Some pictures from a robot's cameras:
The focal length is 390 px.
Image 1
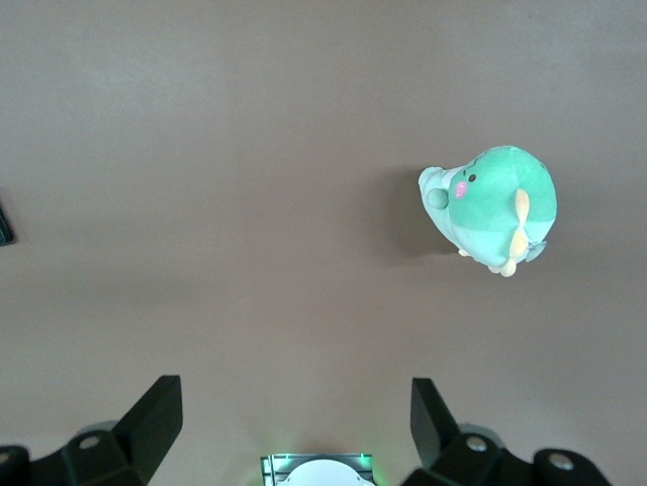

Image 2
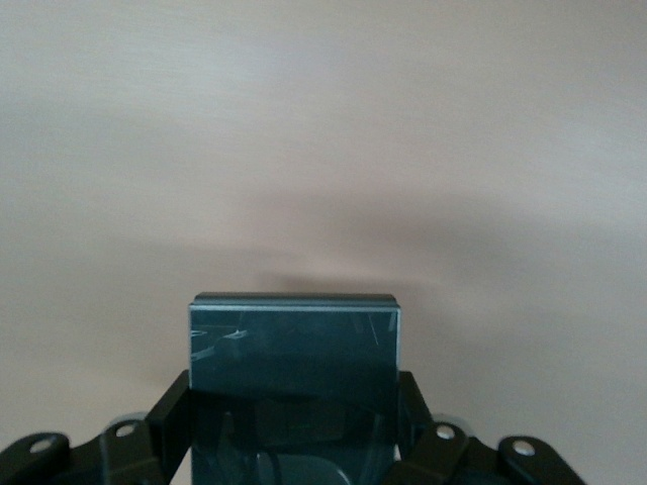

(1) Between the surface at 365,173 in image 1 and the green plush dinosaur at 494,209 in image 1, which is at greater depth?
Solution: The surface at 365,173 in image 1.
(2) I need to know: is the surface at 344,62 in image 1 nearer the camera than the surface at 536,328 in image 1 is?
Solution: Yep.
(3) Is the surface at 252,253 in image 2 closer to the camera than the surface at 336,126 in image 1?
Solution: Yep.
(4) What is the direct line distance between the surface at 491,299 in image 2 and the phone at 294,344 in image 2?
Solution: 12.4 centimeters.
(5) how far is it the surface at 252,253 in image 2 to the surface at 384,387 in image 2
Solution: 10.5 centimeters.
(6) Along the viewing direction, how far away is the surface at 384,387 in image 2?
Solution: 13.7 centimeters.
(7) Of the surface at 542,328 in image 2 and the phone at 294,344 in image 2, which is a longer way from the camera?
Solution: The surface at 542,328 in image 2.
